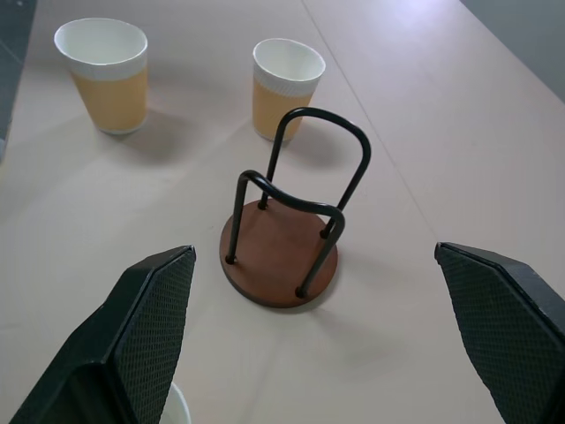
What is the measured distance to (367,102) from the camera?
452 millimetres

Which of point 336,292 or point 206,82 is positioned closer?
point 336,292

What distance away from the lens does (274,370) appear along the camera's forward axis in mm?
250

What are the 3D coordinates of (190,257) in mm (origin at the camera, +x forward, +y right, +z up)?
(99, -25, -13)

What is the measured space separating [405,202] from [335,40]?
0.298 meters

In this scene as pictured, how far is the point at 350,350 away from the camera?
0.268 m

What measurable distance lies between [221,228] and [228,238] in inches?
0.51

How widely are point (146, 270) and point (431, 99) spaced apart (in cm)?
50.7

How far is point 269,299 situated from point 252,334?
0.029m

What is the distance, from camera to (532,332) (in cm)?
6.4

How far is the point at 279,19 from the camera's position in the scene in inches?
21.06

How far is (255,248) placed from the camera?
0.298 meters

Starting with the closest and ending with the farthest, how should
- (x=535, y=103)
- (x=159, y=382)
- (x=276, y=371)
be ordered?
(x=159, y=382)
(x=276, y=371)
(x=535, y=103)

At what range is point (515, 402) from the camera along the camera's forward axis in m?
0.070

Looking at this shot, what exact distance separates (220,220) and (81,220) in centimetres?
11.3

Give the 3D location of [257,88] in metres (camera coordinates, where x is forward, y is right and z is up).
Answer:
(0.353, -0.021, 0.125)

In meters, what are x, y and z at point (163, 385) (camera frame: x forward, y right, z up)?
(0.076, -0.025, -0.038)

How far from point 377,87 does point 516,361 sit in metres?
0.464

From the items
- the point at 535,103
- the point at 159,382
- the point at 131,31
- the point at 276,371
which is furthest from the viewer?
the point at 535,103

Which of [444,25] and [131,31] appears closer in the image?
[131,31]

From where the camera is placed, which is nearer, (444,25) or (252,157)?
(252,157)

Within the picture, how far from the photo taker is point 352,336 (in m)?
0.275

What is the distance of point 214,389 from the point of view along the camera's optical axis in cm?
23.6
